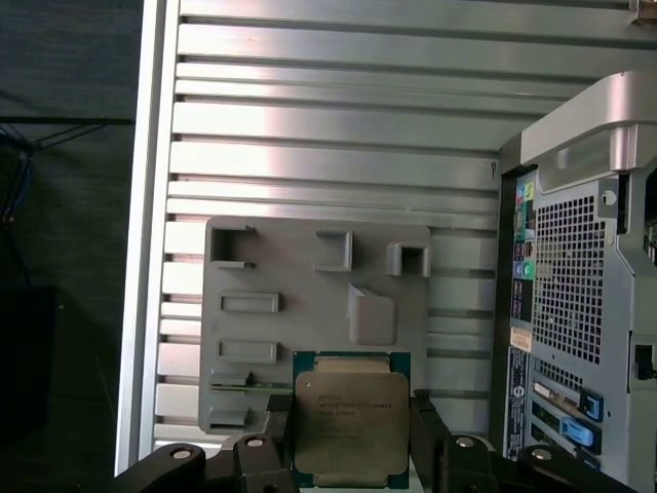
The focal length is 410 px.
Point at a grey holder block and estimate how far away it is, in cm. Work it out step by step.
Location: (371, 312)
Endpoints: (371, 344), (373, 293)
Apparent size = sqrt((373 - 371)**2 + (344 - 293)**2) = 51 px
True size ~ 3.1 cm
Depth = focal length * true size / apparent size = 410 * 3.1 / 51 = 24.9 cm
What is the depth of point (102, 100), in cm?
127.8
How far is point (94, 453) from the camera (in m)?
1.231
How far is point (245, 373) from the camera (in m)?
0.389
